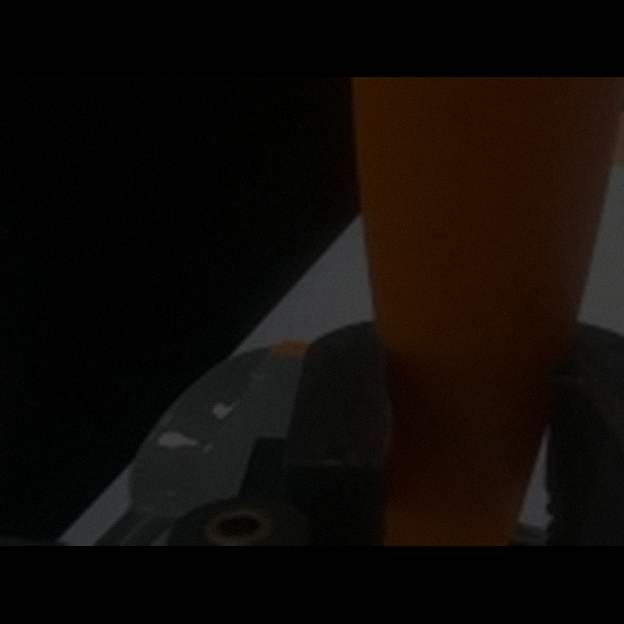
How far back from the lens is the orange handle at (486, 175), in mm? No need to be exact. 82
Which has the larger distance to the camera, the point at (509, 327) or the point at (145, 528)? point at (145, 528)
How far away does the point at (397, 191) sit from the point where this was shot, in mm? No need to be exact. 87
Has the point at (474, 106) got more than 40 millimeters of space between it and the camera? yep
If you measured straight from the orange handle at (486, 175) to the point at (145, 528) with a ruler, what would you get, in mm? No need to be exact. 406
